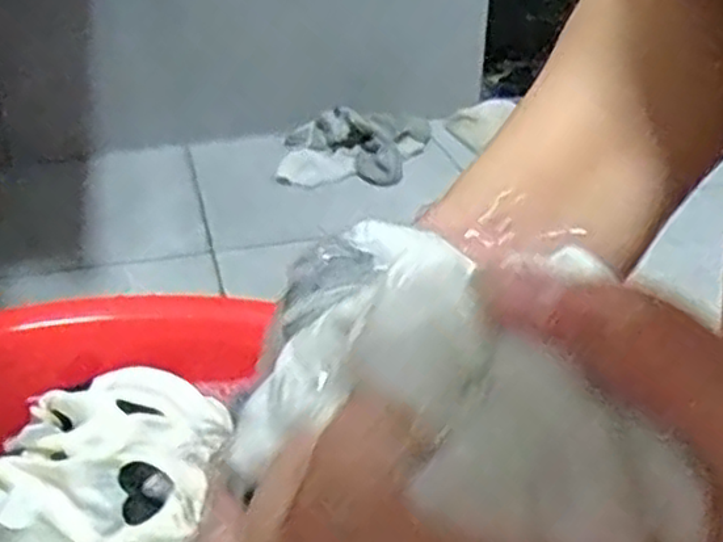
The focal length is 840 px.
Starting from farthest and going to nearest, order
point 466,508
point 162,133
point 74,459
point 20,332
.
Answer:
point 162,133 → point 20,332 → point 74,459 → point 466,508

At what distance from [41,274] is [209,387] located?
1.282 ft

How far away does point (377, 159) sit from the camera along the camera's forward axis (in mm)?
950

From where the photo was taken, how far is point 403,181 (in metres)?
0.93

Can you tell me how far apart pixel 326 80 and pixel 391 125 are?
0.10 m

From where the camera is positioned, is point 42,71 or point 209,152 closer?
point 42,71

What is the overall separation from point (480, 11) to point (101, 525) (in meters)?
0.85

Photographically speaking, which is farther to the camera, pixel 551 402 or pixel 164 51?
pixel 164 51

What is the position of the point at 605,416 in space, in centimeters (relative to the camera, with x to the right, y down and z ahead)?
(3.3, 2.0, 11.8)

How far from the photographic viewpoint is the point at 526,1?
3.600 ft

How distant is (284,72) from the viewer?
3.265 feet

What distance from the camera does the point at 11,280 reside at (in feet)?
2.42

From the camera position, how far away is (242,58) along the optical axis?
0.97 m

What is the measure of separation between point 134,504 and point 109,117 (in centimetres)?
68.6

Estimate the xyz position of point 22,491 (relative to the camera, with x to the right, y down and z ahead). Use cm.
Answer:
(-14.1, 9.1, 33.7)

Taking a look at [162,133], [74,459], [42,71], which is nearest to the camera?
[74,459]

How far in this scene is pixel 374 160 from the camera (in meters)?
0.95

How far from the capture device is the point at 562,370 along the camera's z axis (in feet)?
0.41

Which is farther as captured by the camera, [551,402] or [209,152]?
[209,152]

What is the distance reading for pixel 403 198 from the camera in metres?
0.91

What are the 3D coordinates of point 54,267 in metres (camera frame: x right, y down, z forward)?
(-0.290, -0.004, 0.766)

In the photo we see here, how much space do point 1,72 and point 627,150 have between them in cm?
69.0

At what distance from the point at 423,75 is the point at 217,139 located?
27.0cm
